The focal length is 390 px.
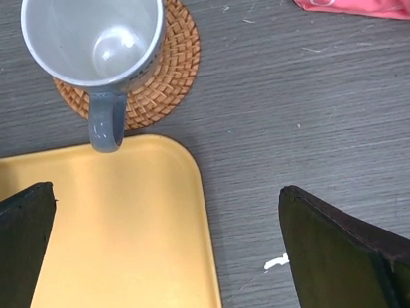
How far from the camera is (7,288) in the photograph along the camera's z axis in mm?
105

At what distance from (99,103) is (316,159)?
154 millimetres

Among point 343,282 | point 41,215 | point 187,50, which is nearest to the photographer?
point 343,282

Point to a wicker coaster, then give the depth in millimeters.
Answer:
(168, 68), 268 millimeters

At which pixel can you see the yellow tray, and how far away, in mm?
(125, 281), 271 mm

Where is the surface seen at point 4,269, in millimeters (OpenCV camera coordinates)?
(-55, 32, 103)

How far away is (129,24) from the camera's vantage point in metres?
0.26

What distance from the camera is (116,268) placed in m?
0.27

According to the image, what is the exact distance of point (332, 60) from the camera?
0.903ft

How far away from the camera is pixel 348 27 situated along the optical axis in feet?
0.90

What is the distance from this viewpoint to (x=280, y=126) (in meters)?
0.27

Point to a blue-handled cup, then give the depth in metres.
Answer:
[90, 13], 0.234 metres

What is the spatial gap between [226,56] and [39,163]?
0.15 meters

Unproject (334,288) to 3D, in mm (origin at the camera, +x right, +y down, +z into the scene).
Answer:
(33, 34, 103)

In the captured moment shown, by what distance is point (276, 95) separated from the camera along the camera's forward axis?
27.4 centimetres

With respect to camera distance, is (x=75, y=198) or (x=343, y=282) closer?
(x=343, y=282)

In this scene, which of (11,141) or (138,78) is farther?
(11,141)

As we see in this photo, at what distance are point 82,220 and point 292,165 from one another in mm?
151

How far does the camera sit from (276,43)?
275mm

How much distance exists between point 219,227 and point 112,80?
13.7cm
